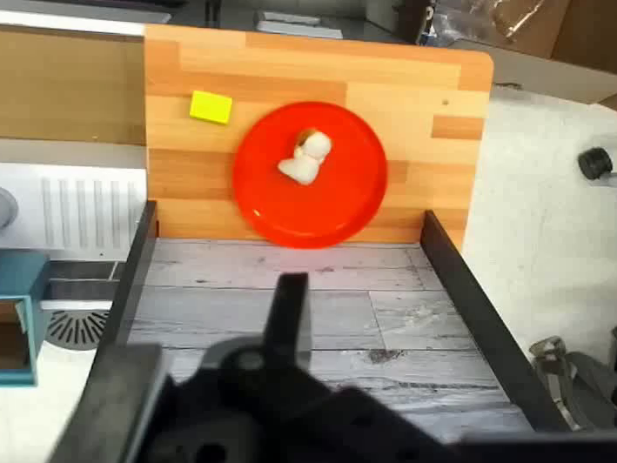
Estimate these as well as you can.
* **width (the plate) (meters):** 0.181
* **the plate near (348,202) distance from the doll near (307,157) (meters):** 0.088
